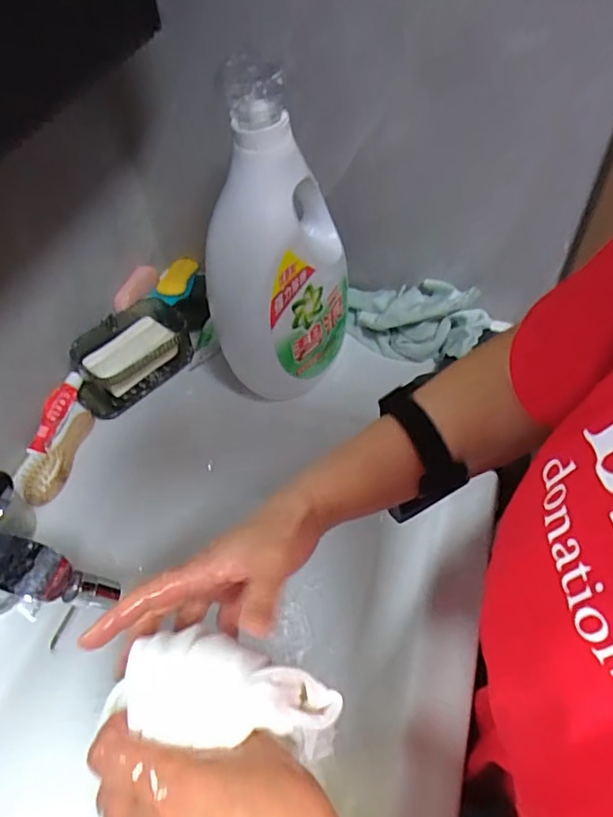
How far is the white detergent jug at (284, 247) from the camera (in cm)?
57.3
